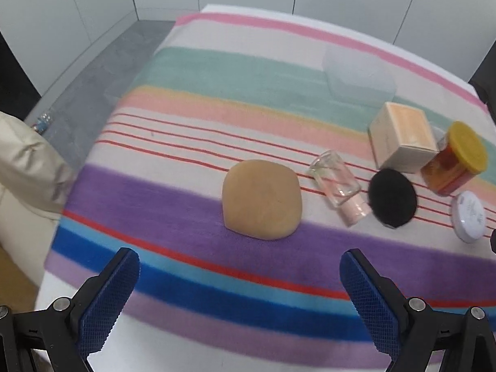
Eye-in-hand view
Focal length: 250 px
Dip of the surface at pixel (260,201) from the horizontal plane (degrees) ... 4
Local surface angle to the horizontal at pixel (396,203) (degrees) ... 6
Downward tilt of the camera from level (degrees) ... 65
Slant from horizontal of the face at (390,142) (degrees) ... 87
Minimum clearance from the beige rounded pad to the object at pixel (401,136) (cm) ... 8.4
